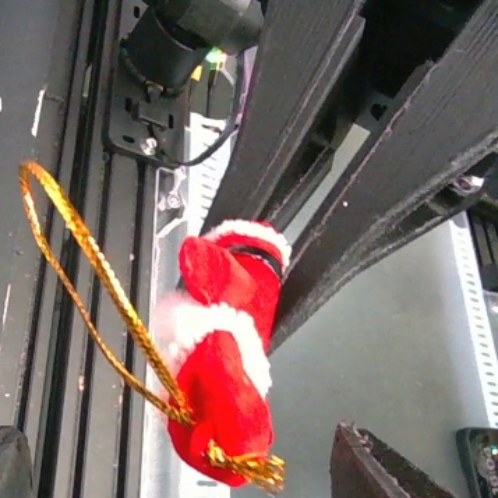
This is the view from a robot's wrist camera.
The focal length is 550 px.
Question: My fingers need to get to the small red Santa ornament. Left or right, up or down, forward or back, by how much each?
[1] right 0.004 metres / down 0.031 metres / back 0.008 metres
[2] right 0.004 metres / up 0.031 metres / back 0.008 metres
Answer: 2

